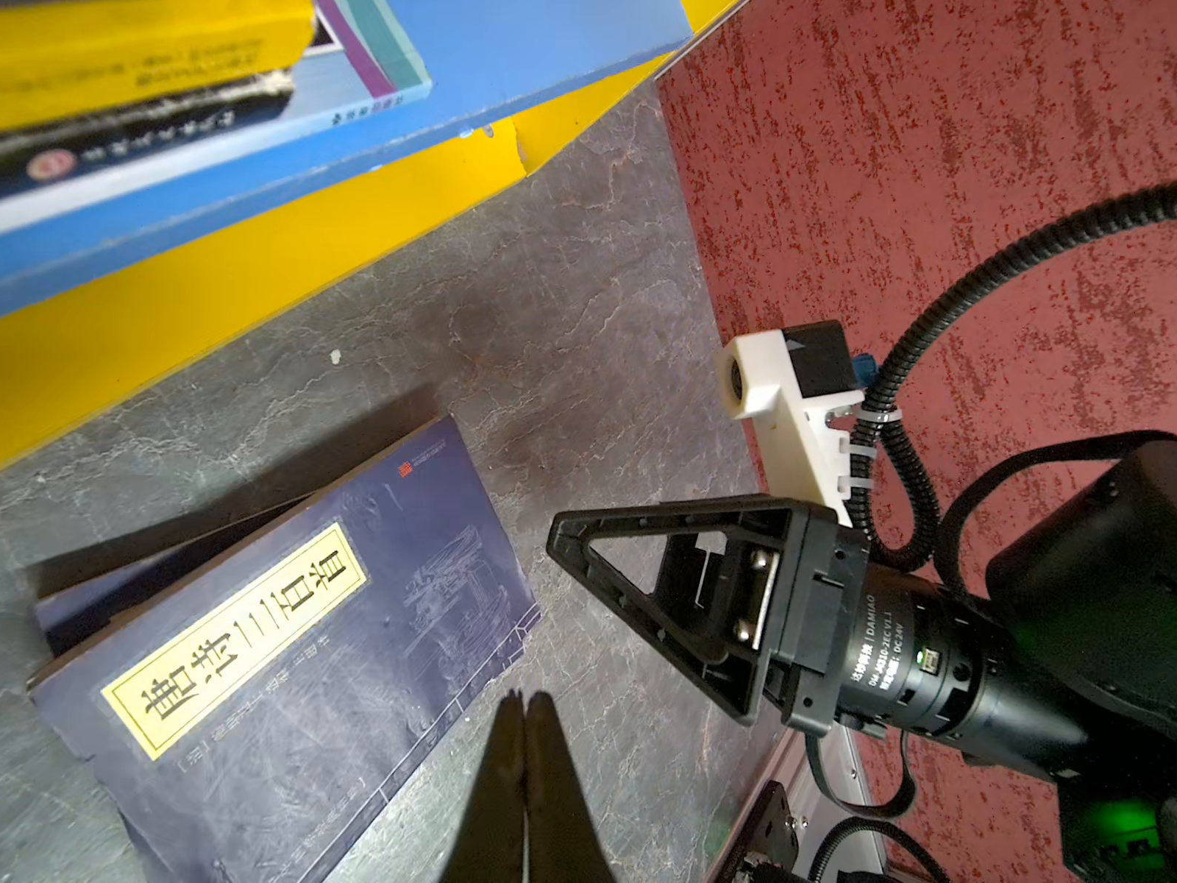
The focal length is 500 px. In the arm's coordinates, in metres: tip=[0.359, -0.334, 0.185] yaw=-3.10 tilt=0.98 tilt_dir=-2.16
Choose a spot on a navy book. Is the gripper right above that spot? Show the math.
Navy book: pixel (254, 706)
Going straight down, the gripper lands at: (282, 652)
Offset right in the picture ~ -0.007 m
Offset up in the picture ~ -0.019 m
Picture right, in the arm's axes = (cos(yaw), sin(yaw)) = (cos(-3.10), sin(-3.10)) = (-0.999, -0.042)
Picture up, in the arm's axes = (-sin(yaw), cos(yaw)) = (0.042, -0.999)
Move = offset right * picture right + offset up * picture up = -0.007 * (-0.999, -0.042) + (-0.019) * (0.042, -0.999) = (0.006, 0.019) m
Target = tip + move = (0.359, -0.334) + (0.006, 0.019) = (0.365, -0.315) m
Distance to move = sqrt(0.006**2 + 0.019**2) = 0.01992 m
Lined up (within 0.02 m)? 0.01992 < 0.02, so yes
